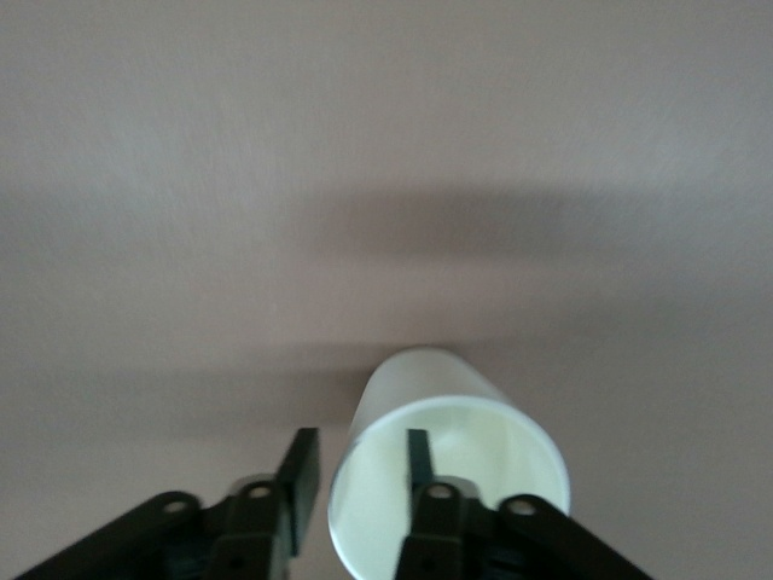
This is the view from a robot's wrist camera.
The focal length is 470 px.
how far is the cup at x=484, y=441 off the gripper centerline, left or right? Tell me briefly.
5.3 centimetres to the right, roughly.
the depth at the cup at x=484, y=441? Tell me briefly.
Close to 21.2 centimetres.
